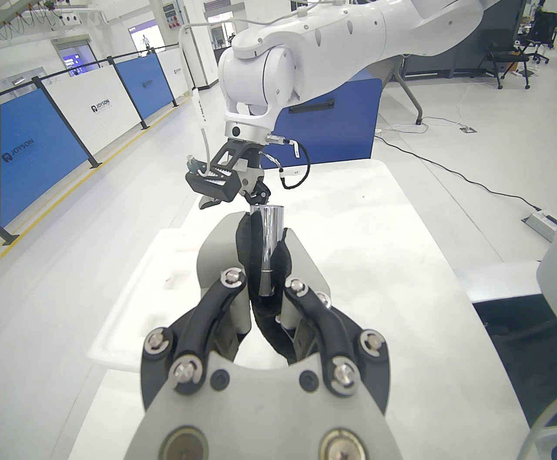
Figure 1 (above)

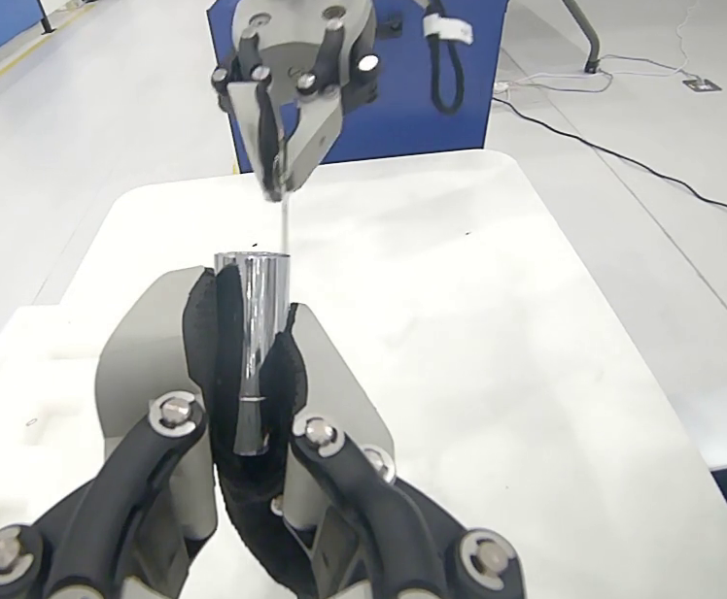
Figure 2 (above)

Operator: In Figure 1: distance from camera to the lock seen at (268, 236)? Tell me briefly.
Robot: Roughly 0.4 feet.
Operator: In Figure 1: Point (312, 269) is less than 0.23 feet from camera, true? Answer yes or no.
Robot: No.
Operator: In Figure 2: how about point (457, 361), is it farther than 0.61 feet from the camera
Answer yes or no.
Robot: Yes.
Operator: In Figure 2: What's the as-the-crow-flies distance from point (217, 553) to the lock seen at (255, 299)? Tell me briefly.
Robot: I get 0.9 feet.
